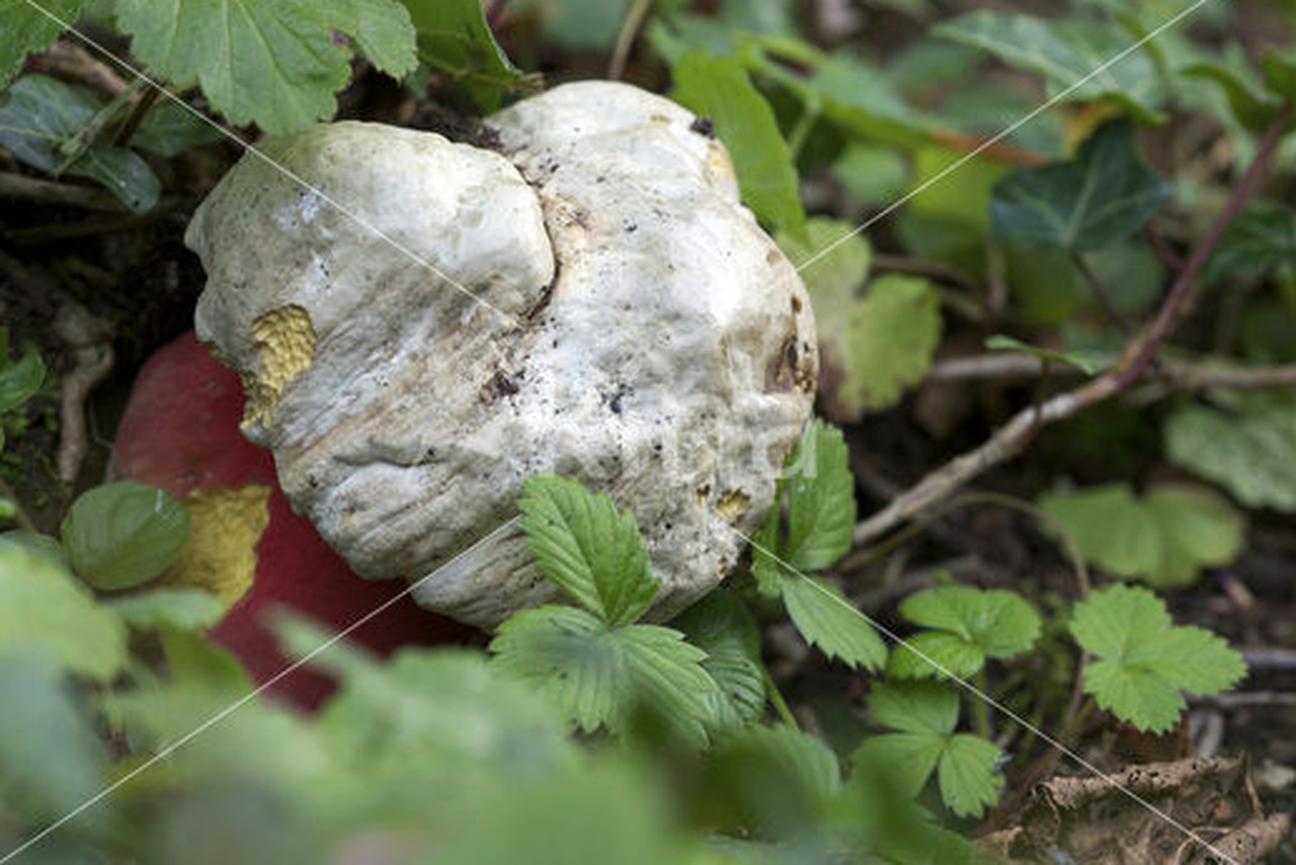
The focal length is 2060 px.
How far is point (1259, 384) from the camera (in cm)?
62.2
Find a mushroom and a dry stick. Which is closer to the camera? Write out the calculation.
Mushroom: pixel (510, 339), depth ≈ 41.3 cm
Dry stick: pixel (1086, 392), depth ≈ 55.9 cm
Compare the depths: 41.3 < 55.9
Answer: mushroom
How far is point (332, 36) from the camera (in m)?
0.43
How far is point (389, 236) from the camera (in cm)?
40.8
